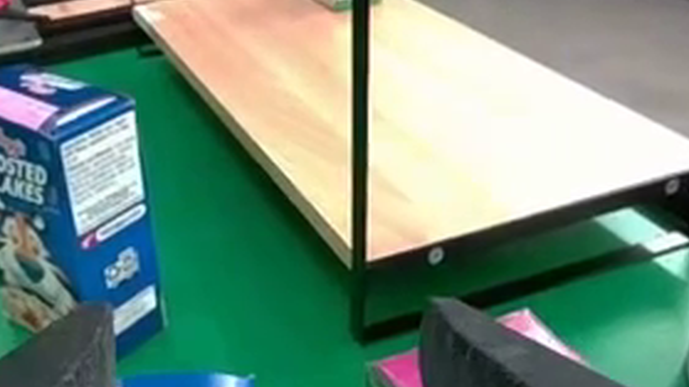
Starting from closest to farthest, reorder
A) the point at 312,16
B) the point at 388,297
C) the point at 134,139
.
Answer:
the point at 134,139, the point at 388,297, the point at 312,16

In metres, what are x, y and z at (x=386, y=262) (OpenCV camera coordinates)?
(0.016, 0.030, 0.352)

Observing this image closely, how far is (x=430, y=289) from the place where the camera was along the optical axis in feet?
1.316

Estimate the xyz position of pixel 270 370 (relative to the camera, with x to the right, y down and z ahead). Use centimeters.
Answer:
(-3.3, 7.8, 35.0)

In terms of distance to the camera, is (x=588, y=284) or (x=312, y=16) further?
(x=312, y=16)

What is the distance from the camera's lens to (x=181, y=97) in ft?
1.972

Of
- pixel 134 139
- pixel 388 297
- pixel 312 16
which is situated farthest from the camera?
pixel 312 16

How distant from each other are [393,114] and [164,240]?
14.8 centimetres

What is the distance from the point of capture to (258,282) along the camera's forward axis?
40.4 cm

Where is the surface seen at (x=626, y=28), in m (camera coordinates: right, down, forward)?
(0.898, -0.538, 2.823)

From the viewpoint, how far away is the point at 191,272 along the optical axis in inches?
16.23

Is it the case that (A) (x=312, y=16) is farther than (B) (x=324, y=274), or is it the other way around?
(A) (x=312, y=16)

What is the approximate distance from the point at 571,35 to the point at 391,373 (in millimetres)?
2733

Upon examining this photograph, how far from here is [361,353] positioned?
363 mm

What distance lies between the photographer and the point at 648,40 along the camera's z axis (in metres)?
2.731

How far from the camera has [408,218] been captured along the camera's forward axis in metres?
0.378

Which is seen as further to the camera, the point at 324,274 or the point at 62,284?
the point at 324,274

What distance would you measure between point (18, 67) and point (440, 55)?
353 mm

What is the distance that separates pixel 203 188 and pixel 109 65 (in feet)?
0.763

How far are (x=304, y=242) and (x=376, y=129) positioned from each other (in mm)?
74

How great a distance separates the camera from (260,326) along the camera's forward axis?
0.376 metres

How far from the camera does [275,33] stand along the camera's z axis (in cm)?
58.5
